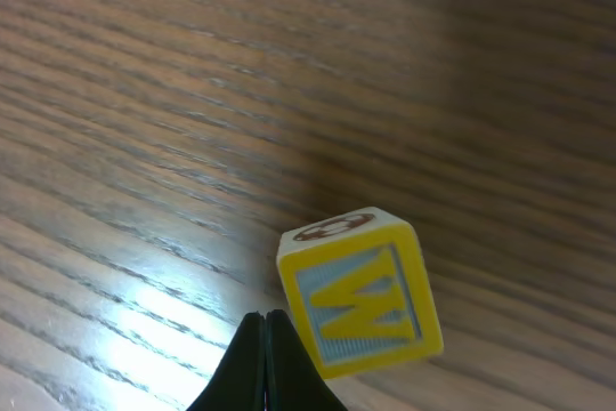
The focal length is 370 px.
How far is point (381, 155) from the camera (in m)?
0.106
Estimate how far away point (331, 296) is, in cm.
8.0
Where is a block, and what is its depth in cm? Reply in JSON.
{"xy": [348, 260], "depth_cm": 7.9}
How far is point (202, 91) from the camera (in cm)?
11.0
